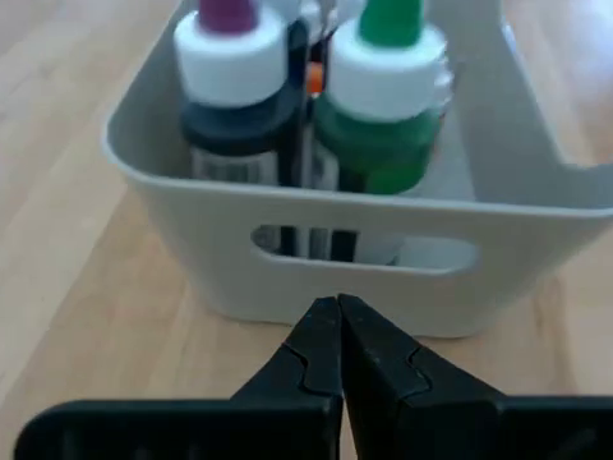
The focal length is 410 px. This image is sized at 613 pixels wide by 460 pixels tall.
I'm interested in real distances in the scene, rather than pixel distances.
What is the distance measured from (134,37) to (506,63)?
26.9cm

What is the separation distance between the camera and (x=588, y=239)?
0.109 m

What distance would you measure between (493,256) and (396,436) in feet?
0.221

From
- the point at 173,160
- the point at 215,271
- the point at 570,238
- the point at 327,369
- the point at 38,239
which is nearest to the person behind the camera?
the point at 327,369

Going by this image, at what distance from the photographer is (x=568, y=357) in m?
0.160

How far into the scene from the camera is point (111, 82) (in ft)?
0.906

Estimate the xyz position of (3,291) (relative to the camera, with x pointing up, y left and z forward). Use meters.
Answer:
(-0.027, 0.130, 0.172)

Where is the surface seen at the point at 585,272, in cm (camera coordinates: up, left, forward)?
(-1.9, -12.4, 18.6)

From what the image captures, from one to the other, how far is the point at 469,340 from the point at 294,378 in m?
0.121

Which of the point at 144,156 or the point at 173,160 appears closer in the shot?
the point at 144,156

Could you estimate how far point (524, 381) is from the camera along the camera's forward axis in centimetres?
15.4

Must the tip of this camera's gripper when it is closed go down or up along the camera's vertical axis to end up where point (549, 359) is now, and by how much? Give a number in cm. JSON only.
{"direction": "down", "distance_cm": 2.9}

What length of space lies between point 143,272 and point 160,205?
0.275ft

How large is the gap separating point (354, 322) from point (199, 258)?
0.058m

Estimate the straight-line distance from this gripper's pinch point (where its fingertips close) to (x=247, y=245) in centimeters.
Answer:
3.0

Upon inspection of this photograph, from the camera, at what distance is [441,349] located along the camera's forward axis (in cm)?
16.0

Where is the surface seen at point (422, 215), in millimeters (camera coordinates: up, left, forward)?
(4, -28, 103)

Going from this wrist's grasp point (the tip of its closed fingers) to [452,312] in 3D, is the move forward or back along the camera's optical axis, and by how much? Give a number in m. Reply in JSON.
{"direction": "forward", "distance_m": 0.032}

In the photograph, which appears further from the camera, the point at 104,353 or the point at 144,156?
the point at 104,353

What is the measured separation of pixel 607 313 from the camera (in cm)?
17.3

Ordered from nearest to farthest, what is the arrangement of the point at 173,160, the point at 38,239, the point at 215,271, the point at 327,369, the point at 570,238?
the point at 327,369 < the point at 570,238 < the point at 215,271 < the point at 173,160 < the point at 38,239

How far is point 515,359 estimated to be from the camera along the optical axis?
159 millimetres

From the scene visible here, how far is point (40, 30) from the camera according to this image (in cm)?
32.4

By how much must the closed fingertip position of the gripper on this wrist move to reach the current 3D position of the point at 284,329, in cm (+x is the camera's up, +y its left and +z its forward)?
(-1.9, 1.6, 5.5)

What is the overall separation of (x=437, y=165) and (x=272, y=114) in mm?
131

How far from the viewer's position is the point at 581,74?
29.4 centimetres
